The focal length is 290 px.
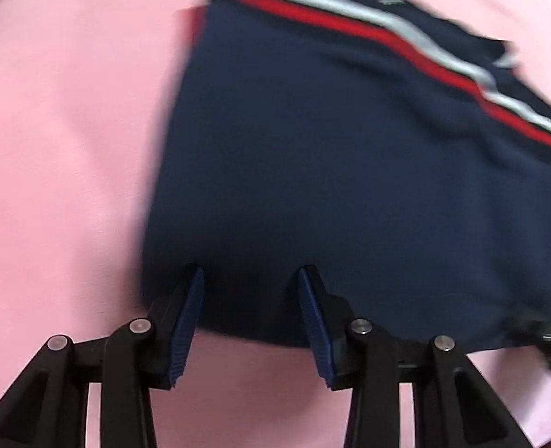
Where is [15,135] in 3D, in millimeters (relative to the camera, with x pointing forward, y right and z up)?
(118, -163, 53)

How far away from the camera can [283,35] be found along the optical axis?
0.13 m

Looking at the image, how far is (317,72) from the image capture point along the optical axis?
0.440 ft

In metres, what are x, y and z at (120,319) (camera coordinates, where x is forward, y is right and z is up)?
(0.124, -0.077, -0.050)

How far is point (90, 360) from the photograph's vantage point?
0.06m

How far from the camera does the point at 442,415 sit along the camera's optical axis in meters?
0.05

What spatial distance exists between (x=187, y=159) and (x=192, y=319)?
0.07 meters

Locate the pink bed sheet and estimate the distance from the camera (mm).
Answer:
[24, 179], 119 mm

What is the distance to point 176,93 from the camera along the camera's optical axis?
0.431 feet

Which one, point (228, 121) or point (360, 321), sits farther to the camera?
point (228, 121)

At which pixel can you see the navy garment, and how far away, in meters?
[352,188], 0.135 meters

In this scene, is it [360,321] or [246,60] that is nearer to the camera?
[360,321]

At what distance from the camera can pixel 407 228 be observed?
138 mm

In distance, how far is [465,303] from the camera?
0.14 m

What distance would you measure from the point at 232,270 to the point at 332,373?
0.235ft

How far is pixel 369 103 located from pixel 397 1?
0.10m

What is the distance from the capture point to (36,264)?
4.64 inches

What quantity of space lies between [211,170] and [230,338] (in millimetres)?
81
